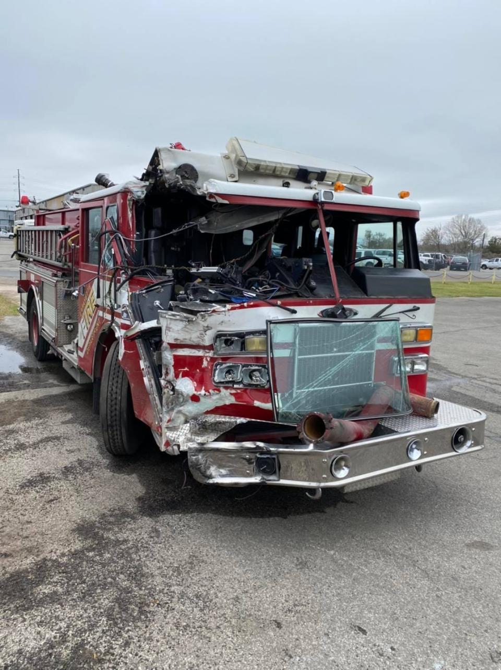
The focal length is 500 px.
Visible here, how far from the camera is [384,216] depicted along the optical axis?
4633mm

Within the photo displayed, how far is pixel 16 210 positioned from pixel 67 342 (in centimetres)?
549

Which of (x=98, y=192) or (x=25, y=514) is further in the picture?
(x=98, y=192)

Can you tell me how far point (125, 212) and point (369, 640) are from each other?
3.72 meters

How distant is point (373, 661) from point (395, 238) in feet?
11.8

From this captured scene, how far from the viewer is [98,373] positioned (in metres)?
5.14

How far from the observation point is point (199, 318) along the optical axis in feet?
10.7

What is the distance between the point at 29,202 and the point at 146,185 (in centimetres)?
642

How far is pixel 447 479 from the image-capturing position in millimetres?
4430

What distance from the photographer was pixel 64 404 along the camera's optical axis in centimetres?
615

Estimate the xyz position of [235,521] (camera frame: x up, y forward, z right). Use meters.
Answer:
(-1.33, 3.61, -0.11)

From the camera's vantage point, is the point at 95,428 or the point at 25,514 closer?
the point at 25,514

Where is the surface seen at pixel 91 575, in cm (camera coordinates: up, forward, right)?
(-141, 296, -93)

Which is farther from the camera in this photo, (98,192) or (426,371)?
(98,192)

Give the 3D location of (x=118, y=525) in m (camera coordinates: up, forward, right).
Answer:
(-1.32, 3.49, -0.91)

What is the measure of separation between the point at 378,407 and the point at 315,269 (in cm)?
131

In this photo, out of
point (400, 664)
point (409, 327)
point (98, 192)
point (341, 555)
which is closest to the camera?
point (400, 664)

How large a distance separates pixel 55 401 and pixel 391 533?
440 centimetres

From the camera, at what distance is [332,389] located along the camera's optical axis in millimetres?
3631

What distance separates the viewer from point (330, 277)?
421 cm

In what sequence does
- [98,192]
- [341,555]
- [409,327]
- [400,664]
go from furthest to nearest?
[98,192]
[409,327]
[341,555]
[400,664]

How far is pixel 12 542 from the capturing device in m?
3.26

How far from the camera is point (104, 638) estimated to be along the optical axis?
2488mm
